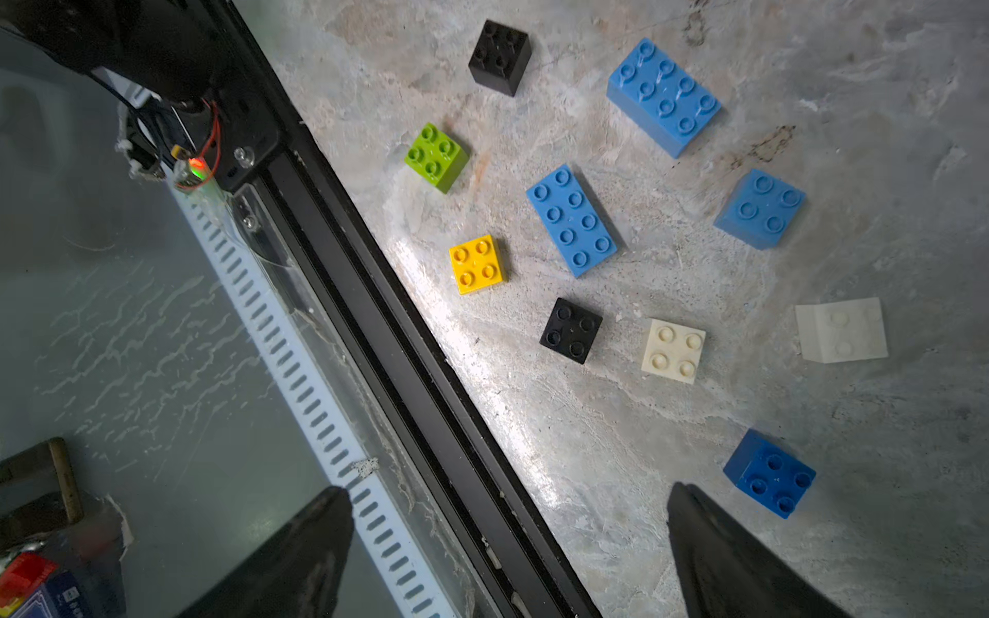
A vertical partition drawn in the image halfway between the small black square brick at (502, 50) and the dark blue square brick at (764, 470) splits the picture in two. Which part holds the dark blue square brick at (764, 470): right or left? Right.
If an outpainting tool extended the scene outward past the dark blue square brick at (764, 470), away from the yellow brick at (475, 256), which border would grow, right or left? Right.
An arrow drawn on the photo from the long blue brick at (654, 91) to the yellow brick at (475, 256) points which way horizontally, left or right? Left.
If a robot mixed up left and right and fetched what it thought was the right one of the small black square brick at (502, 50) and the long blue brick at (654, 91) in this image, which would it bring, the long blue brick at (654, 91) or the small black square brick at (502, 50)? The small black square brick.
